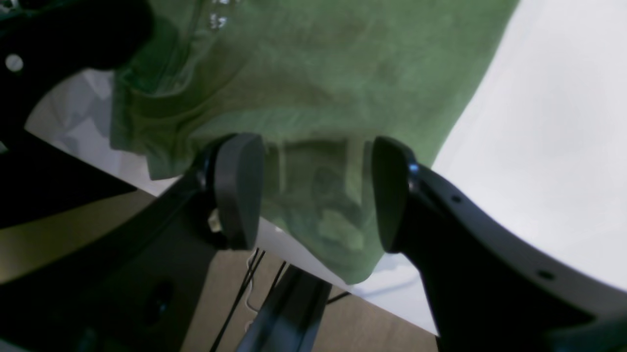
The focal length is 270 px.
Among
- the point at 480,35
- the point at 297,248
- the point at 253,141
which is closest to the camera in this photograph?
the point at 253,141

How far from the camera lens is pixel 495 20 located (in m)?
0.148

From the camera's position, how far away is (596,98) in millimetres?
146

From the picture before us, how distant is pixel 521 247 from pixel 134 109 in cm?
24.7

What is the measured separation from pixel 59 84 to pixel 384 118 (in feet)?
0.902

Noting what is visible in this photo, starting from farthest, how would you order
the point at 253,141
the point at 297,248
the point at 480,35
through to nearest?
the point at 297,248 > the point at 480,35 > the point at 253,141

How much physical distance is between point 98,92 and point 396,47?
9.50 inches

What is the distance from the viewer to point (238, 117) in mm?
193

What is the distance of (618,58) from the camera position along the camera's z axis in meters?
0.140

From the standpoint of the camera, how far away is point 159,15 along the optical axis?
0.624ft

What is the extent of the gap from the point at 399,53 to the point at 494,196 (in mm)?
108

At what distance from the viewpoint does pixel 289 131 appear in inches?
7.20

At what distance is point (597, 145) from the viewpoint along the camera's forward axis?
0.151 metres

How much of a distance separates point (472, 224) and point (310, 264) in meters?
0.171

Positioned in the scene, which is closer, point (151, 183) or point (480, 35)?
point (480, 35)

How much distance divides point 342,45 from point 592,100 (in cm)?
14.4

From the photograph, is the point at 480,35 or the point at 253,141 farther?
the point at 480,35

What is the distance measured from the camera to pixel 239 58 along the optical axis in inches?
7.15

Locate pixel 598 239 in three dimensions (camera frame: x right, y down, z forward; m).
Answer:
(0.174, 0.039, 0.162)

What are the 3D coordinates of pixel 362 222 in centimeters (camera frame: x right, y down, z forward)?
(3.5, 3.3, 19.4)

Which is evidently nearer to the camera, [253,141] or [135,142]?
[253,141]

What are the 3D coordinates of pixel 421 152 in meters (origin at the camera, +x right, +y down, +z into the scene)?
(0.069, -0.016, 0.173)

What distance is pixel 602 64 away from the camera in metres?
0.142
